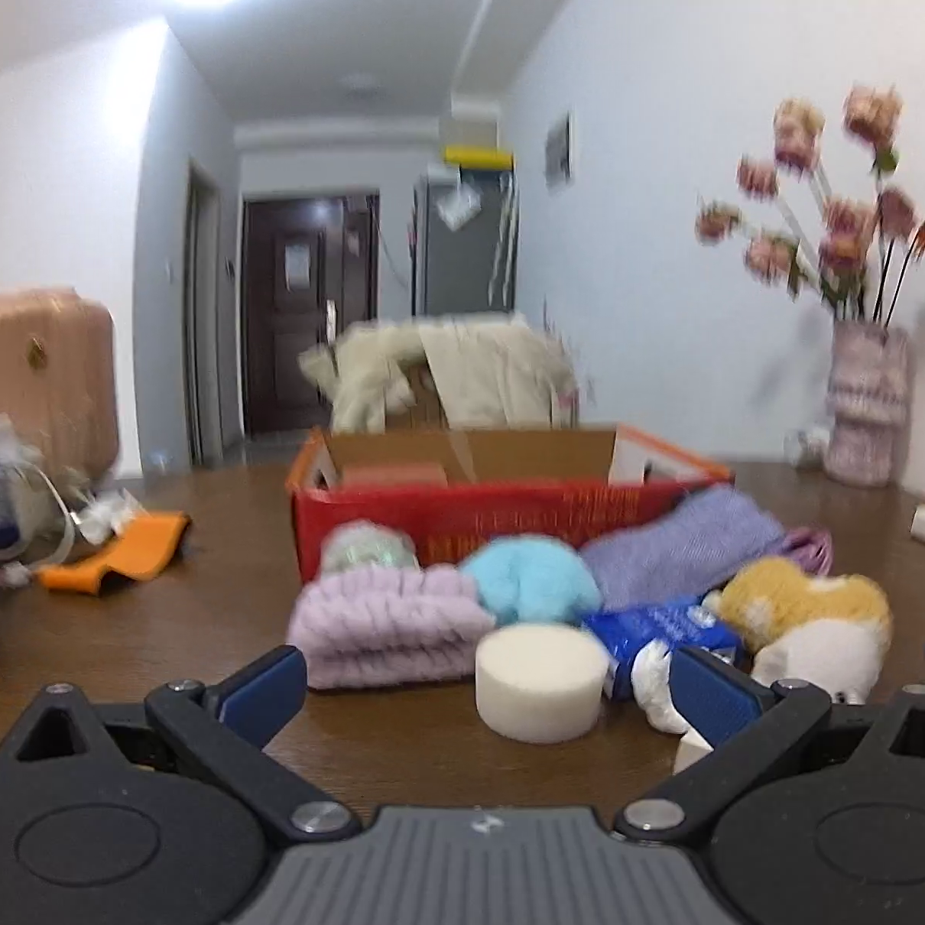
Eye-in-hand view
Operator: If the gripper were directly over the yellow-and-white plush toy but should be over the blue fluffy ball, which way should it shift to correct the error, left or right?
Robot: left
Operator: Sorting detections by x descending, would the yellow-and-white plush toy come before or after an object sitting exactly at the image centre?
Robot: before
